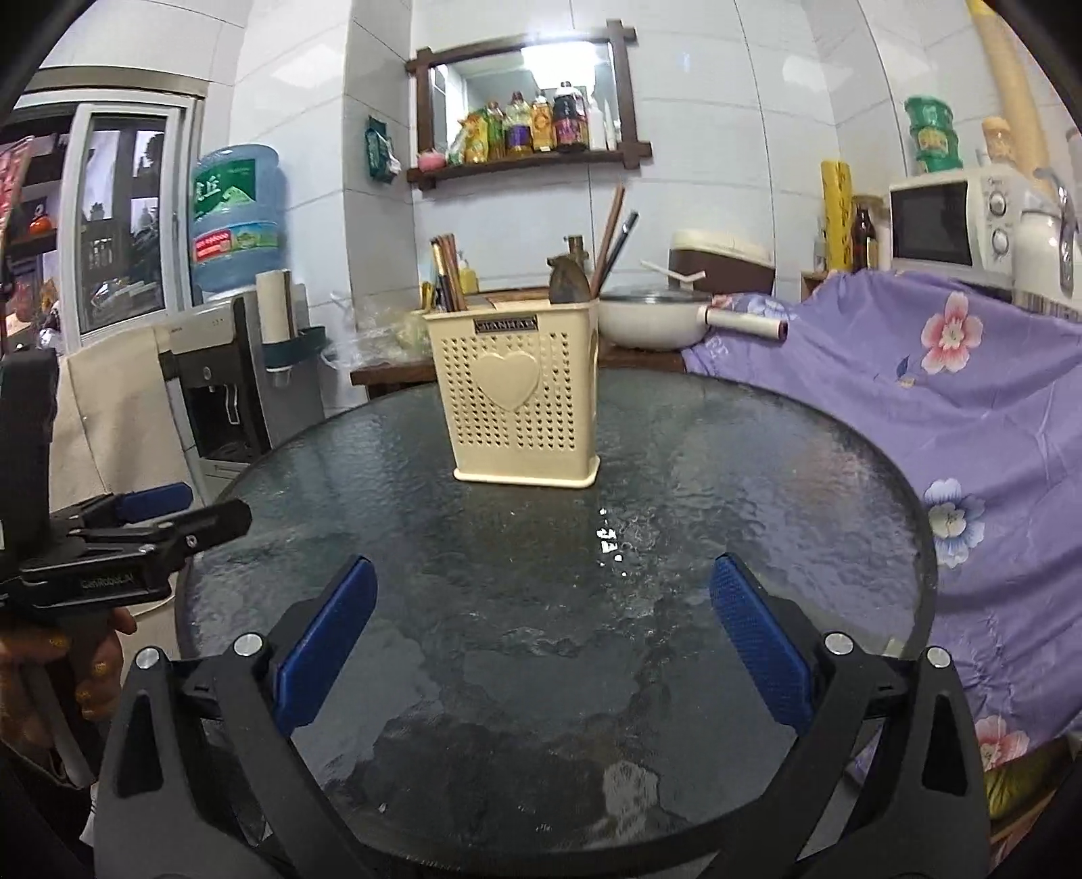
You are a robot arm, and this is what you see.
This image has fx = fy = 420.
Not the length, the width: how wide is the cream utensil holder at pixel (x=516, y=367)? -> roughly 136 mm
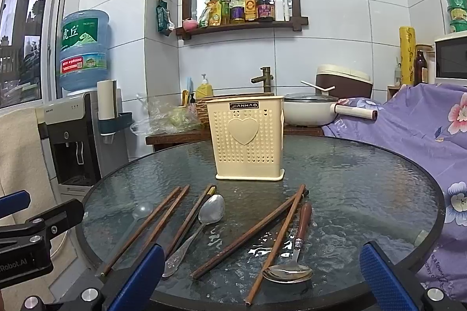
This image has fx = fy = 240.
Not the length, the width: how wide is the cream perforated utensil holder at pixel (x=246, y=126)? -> roughly 134 mm
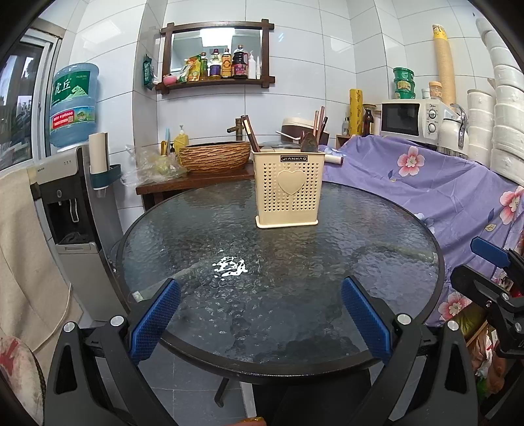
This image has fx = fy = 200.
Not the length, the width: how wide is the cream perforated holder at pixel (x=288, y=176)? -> roughly 133 mm
